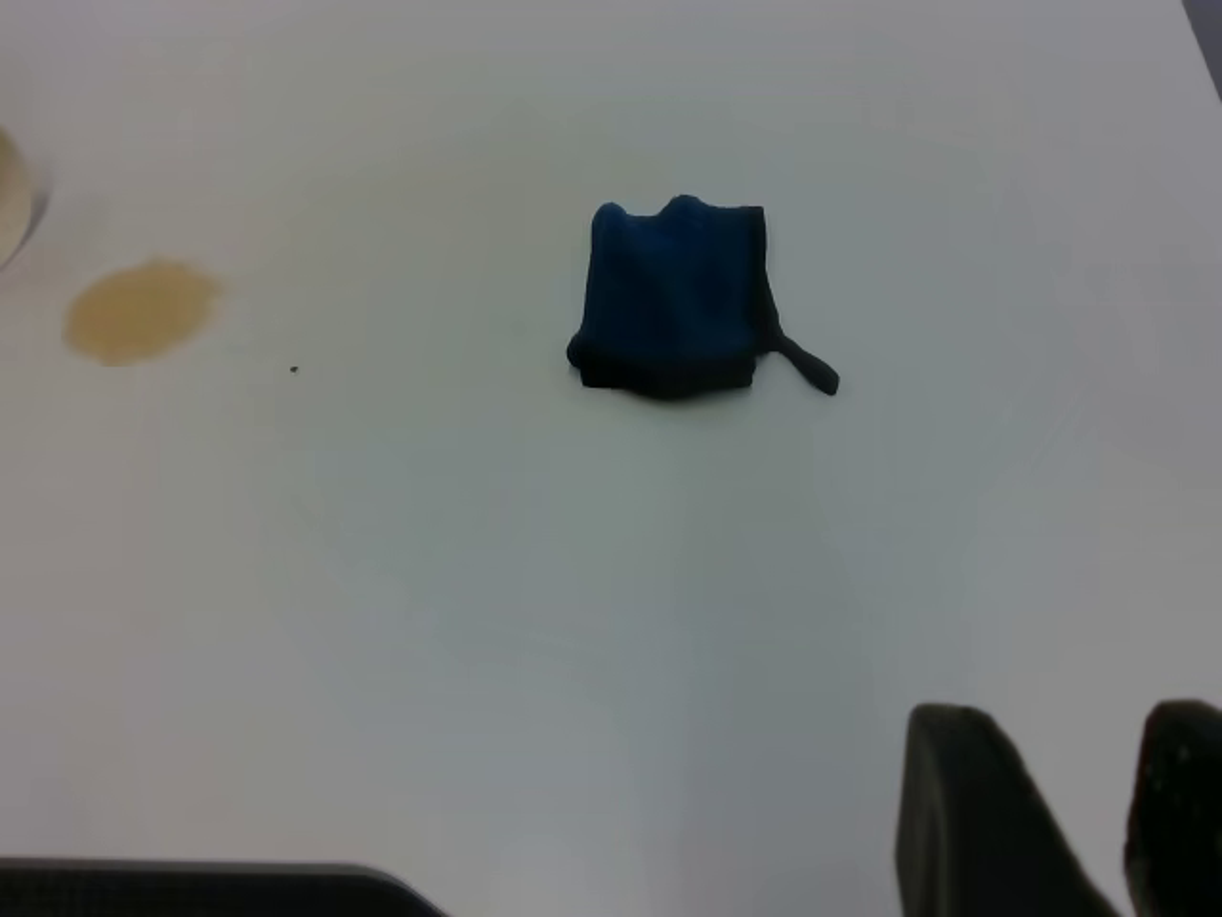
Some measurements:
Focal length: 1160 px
<question>Give the depth of the tan tea stain near column 142, row 310 relative to the camera.
1. 15 in
2. 24 in</question>
<answer>2</answer>
<question>How wide must the gripper open to fit around the tan tea stain near column 142, row 310?
1. 7 in
2. 5 in
3. 3 in</question>
<answer>3</answer>
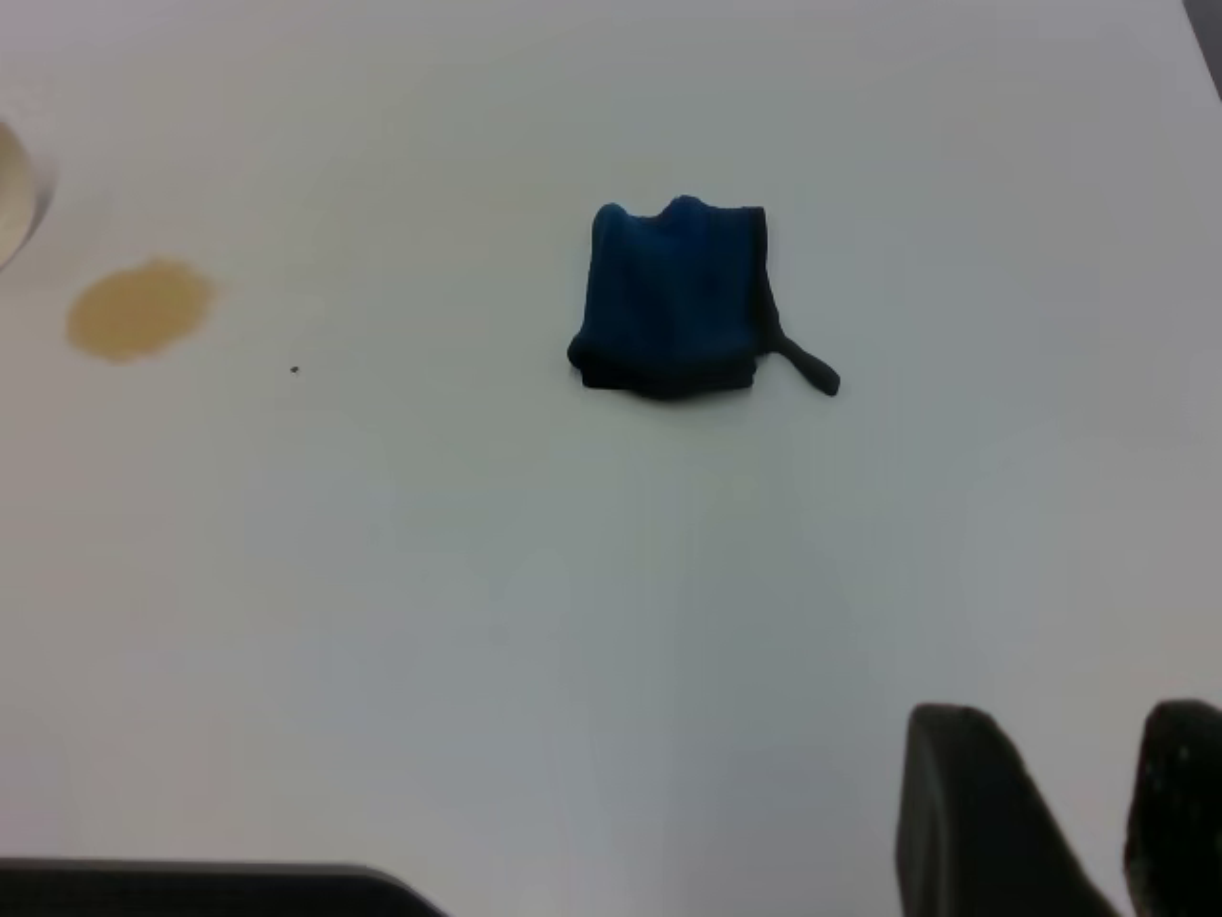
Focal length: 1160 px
<question>Give the depth of the blue rag near column 680, row 310 relative to the camera.
1. 10 in
2. 15 in
3. 23 in
4. 35 in</question>
<answer>3</answer>
